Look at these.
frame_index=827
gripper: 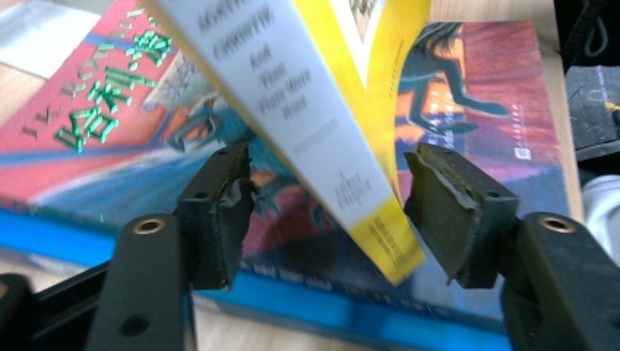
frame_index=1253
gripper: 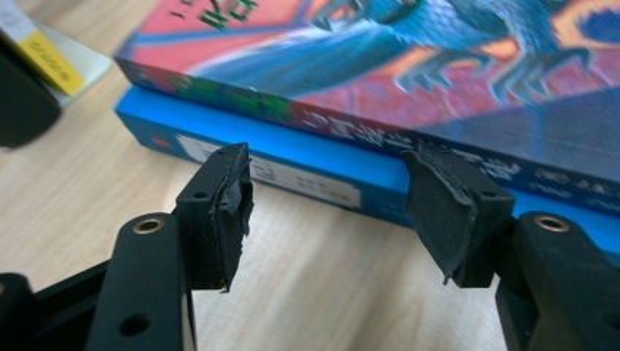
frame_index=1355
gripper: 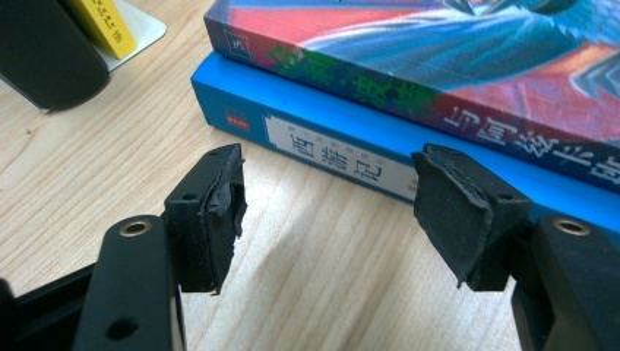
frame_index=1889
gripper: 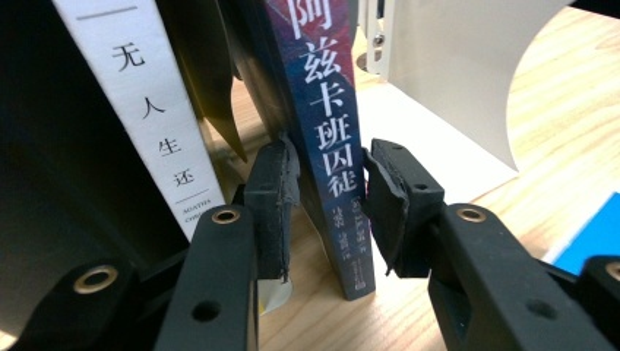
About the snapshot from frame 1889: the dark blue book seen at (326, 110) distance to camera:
8 cm
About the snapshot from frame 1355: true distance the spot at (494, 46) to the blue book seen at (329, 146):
6 cm
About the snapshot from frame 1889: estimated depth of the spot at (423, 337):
14 cm
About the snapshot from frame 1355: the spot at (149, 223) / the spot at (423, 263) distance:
9 cm
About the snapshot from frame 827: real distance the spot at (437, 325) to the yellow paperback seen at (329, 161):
9 cm
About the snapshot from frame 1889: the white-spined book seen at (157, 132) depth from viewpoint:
7 cm
